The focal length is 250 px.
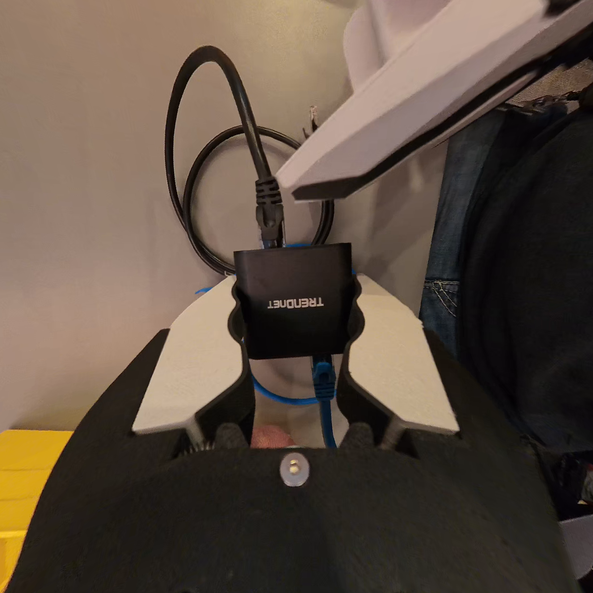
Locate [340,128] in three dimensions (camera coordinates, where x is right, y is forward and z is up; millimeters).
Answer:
(12, 68, 46)

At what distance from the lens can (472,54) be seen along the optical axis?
0.176 ft

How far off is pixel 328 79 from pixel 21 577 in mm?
316

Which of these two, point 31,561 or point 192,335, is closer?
point 31,561

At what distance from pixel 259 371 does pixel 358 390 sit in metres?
0.212

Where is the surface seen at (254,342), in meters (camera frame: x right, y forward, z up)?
(-0.019, 0.116, -0.021)

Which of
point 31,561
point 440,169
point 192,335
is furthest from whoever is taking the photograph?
point 440,169

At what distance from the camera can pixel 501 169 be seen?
28.0 cm

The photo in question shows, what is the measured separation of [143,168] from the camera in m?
0.212

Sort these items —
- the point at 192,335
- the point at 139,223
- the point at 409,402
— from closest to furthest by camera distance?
the point at 409,402 → the point at 192,335 → the point at 139,223

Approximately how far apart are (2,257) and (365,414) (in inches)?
11.79

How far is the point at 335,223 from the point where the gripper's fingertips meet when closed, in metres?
0.133

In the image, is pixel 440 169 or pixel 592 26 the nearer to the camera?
pixel 592 26

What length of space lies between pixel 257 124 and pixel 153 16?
4.14 inches

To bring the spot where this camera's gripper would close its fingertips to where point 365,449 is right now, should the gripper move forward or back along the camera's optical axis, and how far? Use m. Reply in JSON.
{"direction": "back", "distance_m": 0.090}

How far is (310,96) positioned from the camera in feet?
0.745

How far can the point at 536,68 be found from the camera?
8.6 centimetres

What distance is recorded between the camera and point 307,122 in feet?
0.755

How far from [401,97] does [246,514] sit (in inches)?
3.72

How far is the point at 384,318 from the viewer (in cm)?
9.4

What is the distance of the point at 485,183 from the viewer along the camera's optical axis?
28.7 centimetres

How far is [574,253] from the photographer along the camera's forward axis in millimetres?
197

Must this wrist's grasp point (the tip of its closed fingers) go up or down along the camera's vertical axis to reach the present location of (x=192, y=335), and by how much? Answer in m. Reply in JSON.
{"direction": "down", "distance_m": 0.024}

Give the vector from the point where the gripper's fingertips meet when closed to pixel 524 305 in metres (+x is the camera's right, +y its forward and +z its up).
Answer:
(0.211, 0.088, -0.019)

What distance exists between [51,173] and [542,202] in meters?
0.415

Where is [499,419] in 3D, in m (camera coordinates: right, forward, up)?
(0.050, 0.061, -0.030)

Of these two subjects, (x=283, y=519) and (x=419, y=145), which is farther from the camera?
(x=419, y=145)
